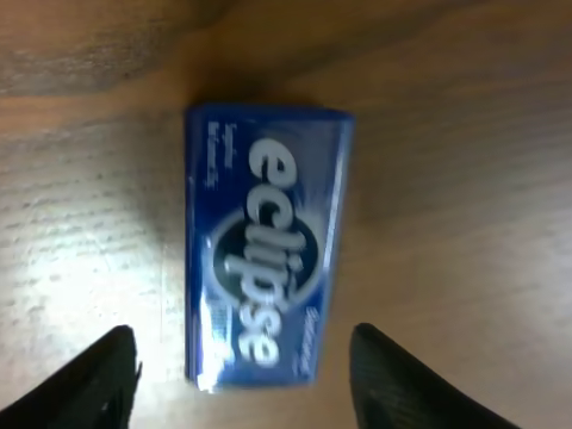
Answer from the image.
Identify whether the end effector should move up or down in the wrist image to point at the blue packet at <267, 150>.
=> I'd say up.
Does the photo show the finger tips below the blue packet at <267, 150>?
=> Yes.
